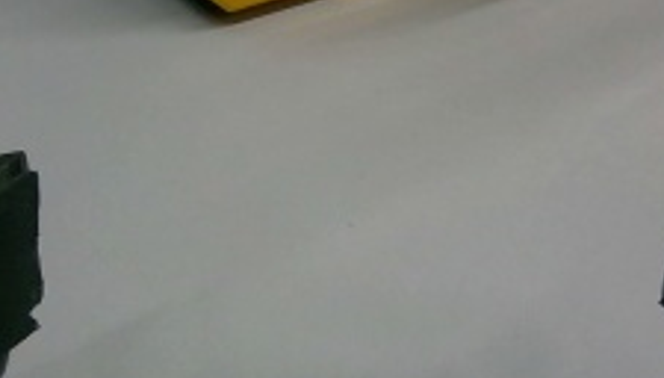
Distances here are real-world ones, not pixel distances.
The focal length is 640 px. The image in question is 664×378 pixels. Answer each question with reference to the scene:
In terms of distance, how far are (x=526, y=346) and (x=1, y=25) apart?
0.255m

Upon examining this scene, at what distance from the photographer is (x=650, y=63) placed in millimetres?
293

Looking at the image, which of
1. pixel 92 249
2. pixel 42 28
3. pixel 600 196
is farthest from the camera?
pixel 42 28

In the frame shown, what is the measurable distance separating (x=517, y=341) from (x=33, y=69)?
209 millimetres

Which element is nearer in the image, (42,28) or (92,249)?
(92,249)

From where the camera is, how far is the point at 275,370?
163 mm

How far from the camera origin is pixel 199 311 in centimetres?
17.4

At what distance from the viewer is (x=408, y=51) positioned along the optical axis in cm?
28.6

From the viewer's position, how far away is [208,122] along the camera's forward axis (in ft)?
0.775

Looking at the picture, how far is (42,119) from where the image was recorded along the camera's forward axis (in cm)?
23.0

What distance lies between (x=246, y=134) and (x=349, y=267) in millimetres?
71

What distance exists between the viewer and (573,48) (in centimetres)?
29.8

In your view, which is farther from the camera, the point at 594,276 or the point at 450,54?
the point at 450,54

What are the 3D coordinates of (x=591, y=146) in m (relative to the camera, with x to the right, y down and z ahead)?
(0.096, -0.016, 0.243)

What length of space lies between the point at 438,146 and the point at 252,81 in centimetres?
8.0

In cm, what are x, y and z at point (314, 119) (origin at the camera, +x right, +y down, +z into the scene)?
(-0.7, -2.6, 24.2)

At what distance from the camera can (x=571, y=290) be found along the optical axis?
0.190 metres

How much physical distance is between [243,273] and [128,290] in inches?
1.28

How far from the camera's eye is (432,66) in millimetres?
278

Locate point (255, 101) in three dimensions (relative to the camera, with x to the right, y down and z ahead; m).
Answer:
(-0.030, -0.034, 0.248)

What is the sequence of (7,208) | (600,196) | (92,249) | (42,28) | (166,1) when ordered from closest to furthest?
(7,208), (92,249), (600,196), (42,28), (166,1)

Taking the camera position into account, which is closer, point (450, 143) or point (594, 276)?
point (594, 276)

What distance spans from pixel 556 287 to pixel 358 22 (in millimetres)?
165
